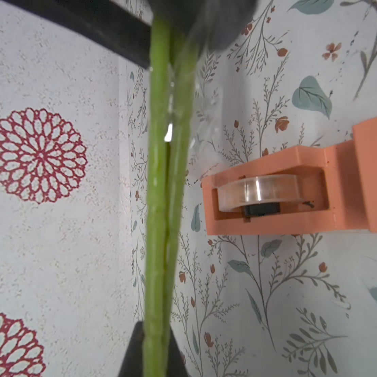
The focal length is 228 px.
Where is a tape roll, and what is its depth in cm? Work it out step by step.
Location: (261, 188)
Edges: (218, 199), (298, 185)
Apparent size = sqrt((298 - 218)**2 + (199 - 185)**2) = 81 px
Real size ~ 4.8 cm
Depth = focal length * real size / apparent size = 228 * 4.8 / 81 = 13.5 cm
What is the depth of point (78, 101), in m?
0.458
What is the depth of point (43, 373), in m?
0.404
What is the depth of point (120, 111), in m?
0.495
